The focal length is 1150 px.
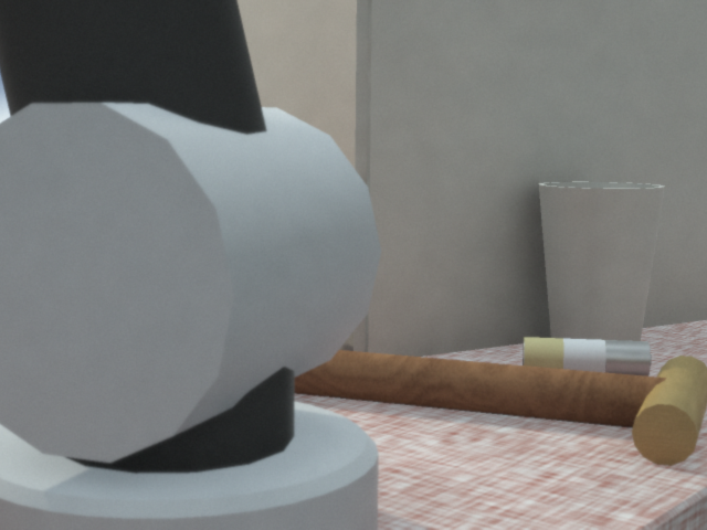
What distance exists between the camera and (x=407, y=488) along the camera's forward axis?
1.494 feet

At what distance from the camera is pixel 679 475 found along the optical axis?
0.478 meters

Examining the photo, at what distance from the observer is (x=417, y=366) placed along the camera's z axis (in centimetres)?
57.5

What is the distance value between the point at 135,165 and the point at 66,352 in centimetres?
6.1

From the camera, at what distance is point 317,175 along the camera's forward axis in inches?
15.35

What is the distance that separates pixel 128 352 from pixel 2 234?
0.179 feet

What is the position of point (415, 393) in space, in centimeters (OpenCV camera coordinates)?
(3.1, 6.4, 57.3)

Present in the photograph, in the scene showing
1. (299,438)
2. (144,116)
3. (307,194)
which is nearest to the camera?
(144,116)

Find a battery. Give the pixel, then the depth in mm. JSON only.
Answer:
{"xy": [588, 354], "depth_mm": 652}

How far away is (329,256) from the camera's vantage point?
1.243 feet

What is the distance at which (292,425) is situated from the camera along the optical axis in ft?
1.298

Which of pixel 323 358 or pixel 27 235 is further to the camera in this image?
pixel 323 358

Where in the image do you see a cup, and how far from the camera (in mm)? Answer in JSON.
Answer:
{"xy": [599, 256], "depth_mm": 695}

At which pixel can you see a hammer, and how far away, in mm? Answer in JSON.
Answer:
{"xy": [531, 393], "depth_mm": 552}

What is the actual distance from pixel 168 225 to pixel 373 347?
38.0 centimetres

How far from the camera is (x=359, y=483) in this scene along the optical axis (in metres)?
0.368

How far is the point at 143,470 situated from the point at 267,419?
4.4 cm

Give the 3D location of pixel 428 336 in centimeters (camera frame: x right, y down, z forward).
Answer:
(4.6, 4.4, 71.3)

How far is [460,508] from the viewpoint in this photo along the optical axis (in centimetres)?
43.3

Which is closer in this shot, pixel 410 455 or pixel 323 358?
pixel 323 358
